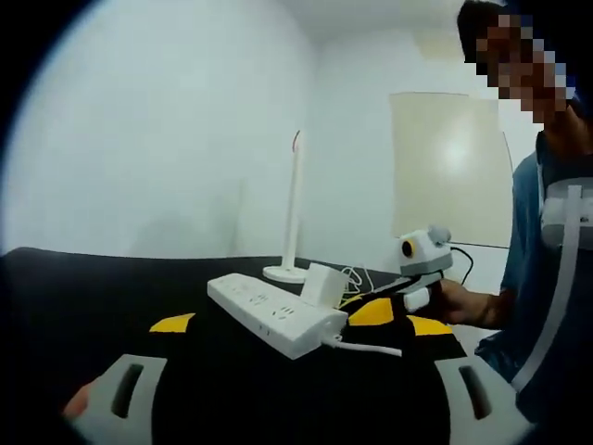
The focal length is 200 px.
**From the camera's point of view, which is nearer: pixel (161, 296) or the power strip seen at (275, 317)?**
The power strip seen at (275, 317).

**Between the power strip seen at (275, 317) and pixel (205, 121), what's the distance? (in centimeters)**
66.6 cm.

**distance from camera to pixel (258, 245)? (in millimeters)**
827 mm.

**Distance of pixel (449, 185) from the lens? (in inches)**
24.5 in.

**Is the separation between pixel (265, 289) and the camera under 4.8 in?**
No.

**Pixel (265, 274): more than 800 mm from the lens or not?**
No.

